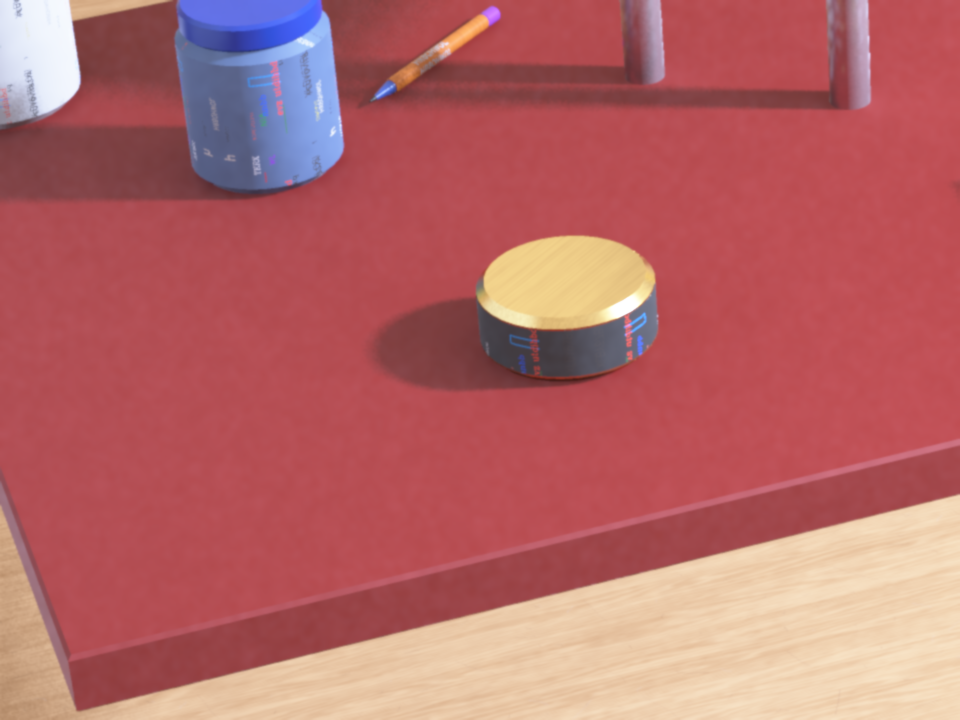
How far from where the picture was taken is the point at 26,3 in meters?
1.945

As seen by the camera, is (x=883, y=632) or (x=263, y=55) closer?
(x=263, y=55)

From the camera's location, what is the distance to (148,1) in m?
3.680

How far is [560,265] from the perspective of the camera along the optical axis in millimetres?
1731

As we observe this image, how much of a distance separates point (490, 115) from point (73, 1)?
1.813m

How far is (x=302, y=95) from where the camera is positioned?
186.5cm

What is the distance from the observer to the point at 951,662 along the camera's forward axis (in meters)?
2.610

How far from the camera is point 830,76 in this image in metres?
1.916

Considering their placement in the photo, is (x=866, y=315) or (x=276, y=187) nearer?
(x=866, y=315)

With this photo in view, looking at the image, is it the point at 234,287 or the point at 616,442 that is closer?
the point at 616,442

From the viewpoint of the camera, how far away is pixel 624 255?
173.4 cm

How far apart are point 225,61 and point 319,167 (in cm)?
8.1

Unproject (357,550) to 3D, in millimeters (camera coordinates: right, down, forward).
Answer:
(-54, 84, 1600)

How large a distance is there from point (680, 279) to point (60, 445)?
31.5 cm

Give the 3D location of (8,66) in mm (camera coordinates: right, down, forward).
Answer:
(-253, -158, 1956)

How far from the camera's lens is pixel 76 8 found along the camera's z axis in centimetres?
368.0

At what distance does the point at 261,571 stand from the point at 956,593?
1.181m
